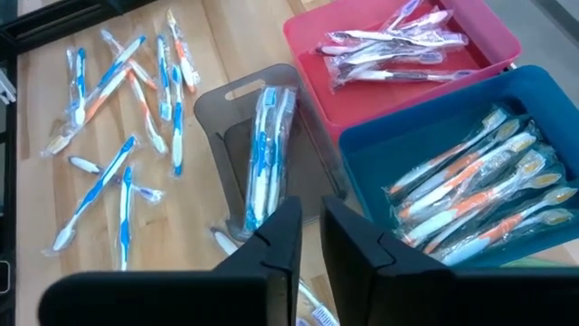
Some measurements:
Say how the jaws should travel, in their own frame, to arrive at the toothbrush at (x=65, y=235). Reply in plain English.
In the gripper frame, the offset from the fingertips to the toothbrush at (x=65, y=235) is 12.6 inches left, 7.3 inches down and 9.6 inches forward.
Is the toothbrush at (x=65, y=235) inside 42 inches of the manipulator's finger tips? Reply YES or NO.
YES
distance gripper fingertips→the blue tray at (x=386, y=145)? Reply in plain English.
Straight-line range from the fingertips to the blue tray at (x=386, y=145): 12.2 inches.
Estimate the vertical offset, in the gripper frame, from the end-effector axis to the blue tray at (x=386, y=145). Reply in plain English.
The up/down move of the end effector in its own frame that lines it up with the blue tray at (x=386, y=145) is 2.5 inches down.
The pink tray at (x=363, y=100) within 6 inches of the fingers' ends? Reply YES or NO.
NO
